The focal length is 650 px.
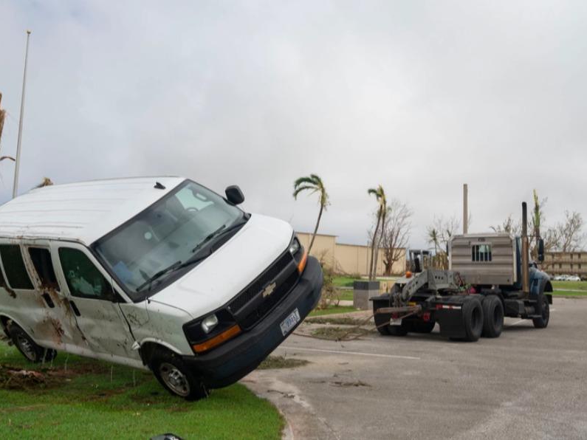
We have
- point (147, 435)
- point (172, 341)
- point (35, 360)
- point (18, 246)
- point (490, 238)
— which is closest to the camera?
point (147, 435)

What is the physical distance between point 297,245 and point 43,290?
312 centimetres

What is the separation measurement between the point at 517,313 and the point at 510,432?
1075 centimetres

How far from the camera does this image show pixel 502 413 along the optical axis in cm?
727

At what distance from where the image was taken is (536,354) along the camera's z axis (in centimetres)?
1228

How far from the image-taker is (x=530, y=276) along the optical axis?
17.7 metres

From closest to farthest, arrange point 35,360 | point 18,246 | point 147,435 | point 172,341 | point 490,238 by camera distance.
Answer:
point 147,435 < point 172,341 < point 18,246 < point 35,360 < point 490,238

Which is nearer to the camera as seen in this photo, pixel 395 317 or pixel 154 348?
pixel 154 348

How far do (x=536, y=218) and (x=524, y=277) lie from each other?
399cm

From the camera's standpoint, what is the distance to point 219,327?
21.4ft

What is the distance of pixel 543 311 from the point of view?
17.7 meters

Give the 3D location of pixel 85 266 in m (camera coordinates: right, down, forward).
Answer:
(-2.27, 0.50, 7.00)

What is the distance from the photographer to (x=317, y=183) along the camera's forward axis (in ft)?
81.4

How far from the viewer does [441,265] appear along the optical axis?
63.9 ft

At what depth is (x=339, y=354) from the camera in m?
11.9

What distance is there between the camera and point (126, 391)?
779 cm

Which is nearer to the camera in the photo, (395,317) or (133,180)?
(133,180)

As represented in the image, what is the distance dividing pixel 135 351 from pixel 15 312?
2379mm

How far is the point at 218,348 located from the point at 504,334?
11.4 meters

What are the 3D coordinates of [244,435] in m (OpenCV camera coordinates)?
(-0.44, 1.94, 5.84)

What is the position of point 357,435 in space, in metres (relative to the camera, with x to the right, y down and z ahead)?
(0.61, 2.07, 6.29)

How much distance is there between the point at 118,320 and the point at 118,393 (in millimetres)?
1326

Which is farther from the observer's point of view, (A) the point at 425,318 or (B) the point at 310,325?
(B) the point at 310,325
